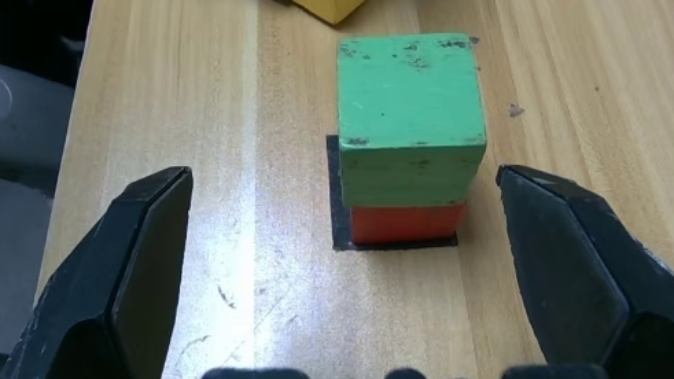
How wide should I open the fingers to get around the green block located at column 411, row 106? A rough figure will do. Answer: 4 centimetres
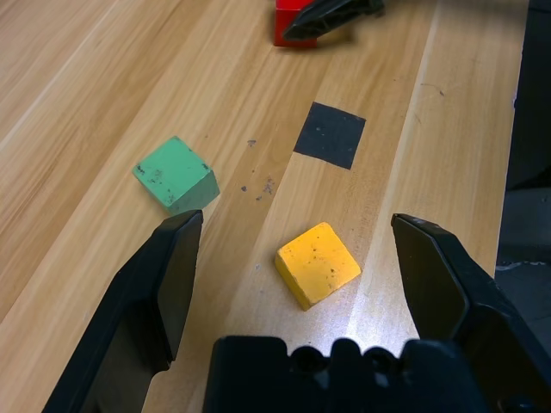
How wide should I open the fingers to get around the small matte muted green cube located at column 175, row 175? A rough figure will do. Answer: 5 centimetres
